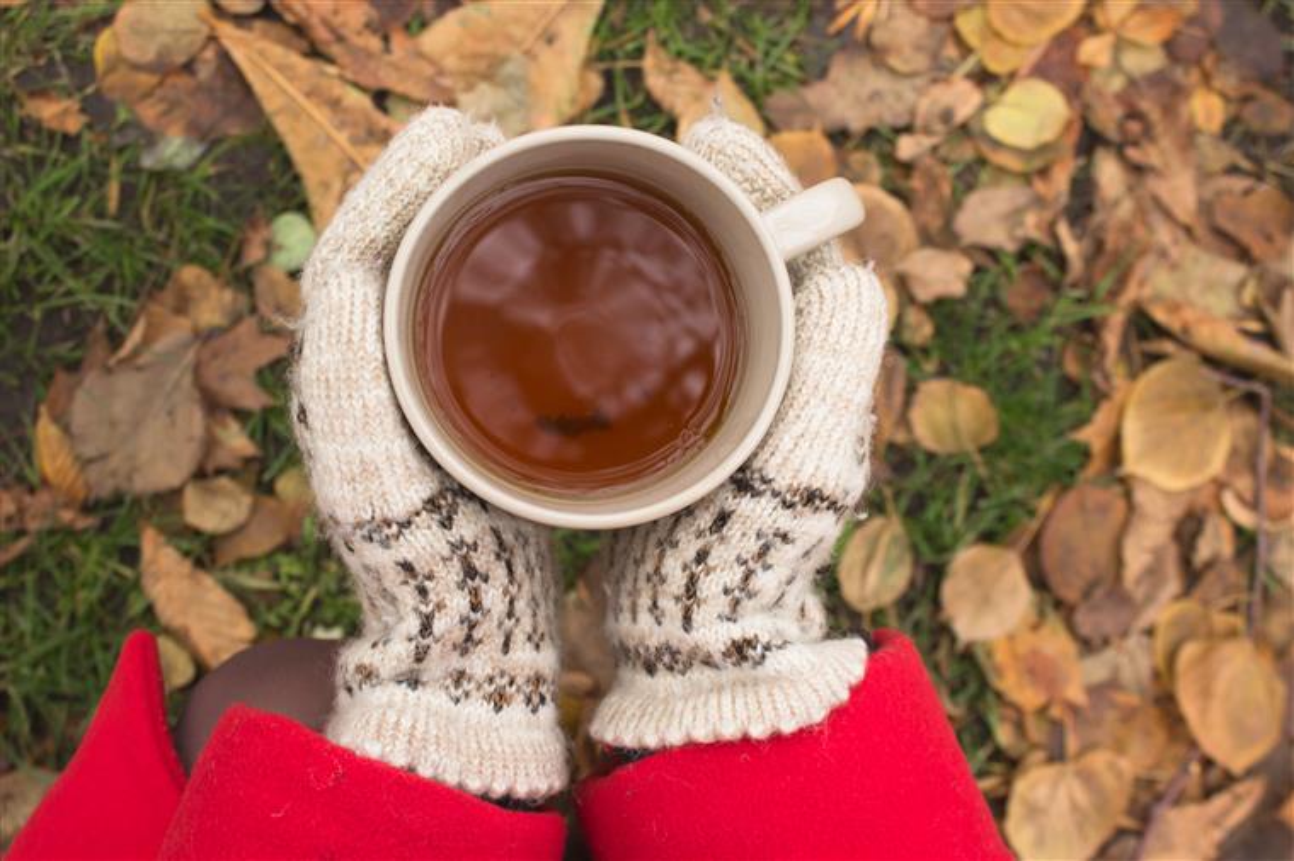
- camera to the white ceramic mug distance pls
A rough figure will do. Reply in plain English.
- About 19 in from the camera.
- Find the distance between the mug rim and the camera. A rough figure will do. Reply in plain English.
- I'd estimate 18 in.
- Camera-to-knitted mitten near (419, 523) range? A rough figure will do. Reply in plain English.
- The depth is 20 in.
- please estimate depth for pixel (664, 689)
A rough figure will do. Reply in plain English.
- Its depth is about 20 in.
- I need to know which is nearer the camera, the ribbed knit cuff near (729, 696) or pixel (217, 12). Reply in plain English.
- Going with the ribbed knit cuff near (729, 696).
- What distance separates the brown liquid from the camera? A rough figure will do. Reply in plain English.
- The depth is 20 in.
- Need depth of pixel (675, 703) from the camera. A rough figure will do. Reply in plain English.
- Approximately 20 in.
